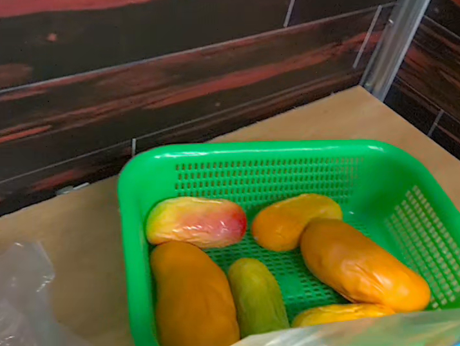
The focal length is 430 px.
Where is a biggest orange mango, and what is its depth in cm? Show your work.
Position in the image: (348, 262)
Endpoints: (344, 297), (379, 247)
Size in pixels = sqrt((379 - 344)^2 + (297 - 247)^2) = 61 px
Actual size ≈ 6.3 cm
Distance from the camera = focal length * actual size / size in pixels = 430 * 6.3 / 61 = 44.4 cm
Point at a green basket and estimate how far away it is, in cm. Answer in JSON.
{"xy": [395, 203], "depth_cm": 55.3}
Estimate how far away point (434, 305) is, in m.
0.501
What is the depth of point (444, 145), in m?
0.785
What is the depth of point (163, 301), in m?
0.395
